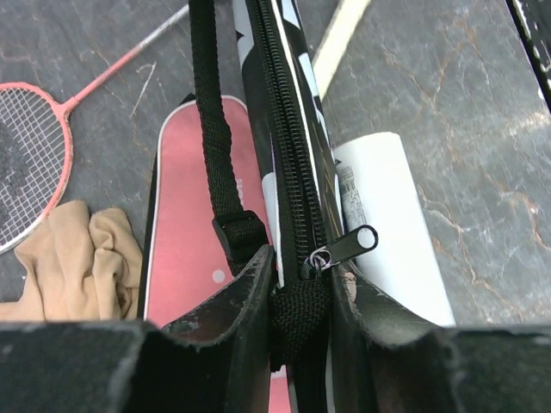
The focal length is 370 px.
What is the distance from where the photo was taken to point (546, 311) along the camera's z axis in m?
0.302

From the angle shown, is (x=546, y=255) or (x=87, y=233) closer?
(x=546, y=255)

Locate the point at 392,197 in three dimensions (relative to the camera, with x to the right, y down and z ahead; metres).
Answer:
(0.093, -0.007, 0.288)

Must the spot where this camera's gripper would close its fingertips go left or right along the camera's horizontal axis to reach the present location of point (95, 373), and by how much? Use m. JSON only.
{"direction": "left", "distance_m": 0.026}

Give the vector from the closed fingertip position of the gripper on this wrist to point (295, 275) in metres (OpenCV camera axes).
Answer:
(-0.004, 0.003, -0.030)

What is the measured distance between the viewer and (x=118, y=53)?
452 mm

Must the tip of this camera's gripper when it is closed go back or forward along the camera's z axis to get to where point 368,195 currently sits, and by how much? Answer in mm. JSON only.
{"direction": "forward", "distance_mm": 144}

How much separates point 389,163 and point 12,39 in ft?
1.641

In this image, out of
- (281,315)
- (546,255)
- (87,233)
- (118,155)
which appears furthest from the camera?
(118,155)

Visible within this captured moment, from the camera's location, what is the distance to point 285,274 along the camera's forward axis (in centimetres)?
12.0

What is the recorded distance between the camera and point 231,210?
167mm

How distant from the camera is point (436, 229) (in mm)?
334

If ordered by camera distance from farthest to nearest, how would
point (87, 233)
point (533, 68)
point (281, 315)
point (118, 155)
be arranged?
point (118, 155), point (87, 233), point (533, 68), point (281, 315)

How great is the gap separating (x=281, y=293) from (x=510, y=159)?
1.011 ft

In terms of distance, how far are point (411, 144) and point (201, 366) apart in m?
0.343

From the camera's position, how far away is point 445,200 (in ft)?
1.100

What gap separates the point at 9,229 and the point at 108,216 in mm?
141

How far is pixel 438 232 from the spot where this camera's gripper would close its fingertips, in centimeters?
23.2

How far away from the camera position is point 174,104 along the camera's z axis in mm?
423

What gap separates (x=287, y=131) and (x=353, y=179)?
0.553ft

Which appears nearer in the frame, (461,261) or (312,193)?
(312,193)

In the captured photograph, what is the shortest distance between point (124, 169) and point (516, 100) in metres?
0.410

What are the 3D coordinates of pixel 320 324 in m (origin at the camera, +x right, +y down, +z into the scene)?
(0.014, 0.037, 0.114)

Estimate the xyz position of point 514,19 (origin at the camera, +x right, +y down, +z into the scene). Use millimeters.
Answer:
(231, -182, 339)

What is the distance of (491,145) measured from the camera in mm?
330

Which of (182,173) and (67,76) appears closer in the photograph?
(182,173)

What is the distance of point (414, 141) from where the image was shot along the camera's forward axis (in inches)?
13.76
